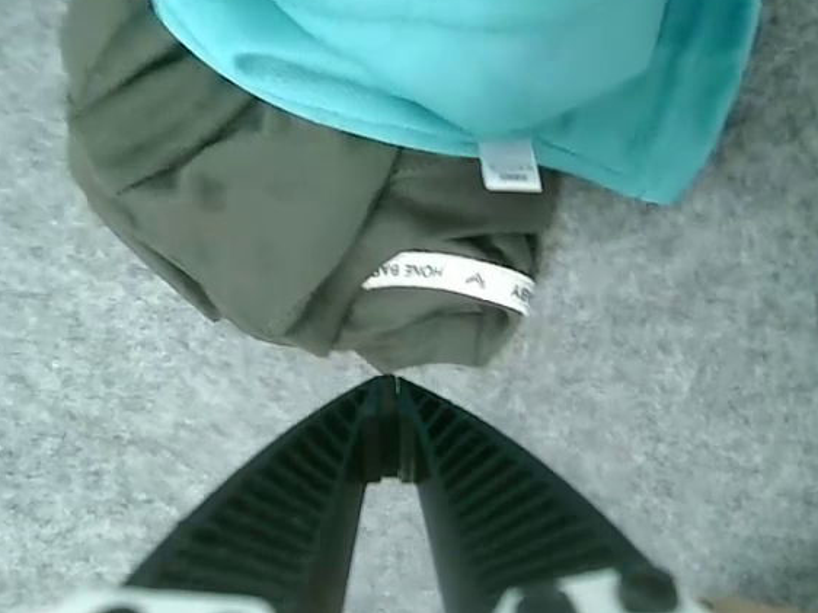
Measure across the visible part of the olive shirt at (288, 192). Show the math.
True size ≈ 13.7 cm
Edge pixels: (66, 66), (518, 323)
Size in the image = sqrt((518 - 66)^2 + (323 - 66)^2) = 520 px
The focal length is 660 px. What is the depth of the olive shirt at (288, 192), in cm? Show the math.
Distance from the camera = focal length * true size / size in the image = 660 * 13.7 / 520 = 17.4 cm
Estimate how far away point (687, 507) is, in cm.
21.6
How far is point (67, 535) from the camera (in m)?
0.239
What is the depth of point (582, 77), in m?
0.150
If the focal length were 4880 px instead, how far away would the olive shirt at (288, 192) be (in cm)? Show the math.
Distance from the camera = focal length * true size / size in the image = 4880 * 13.7 / 520 = 128.6 cm
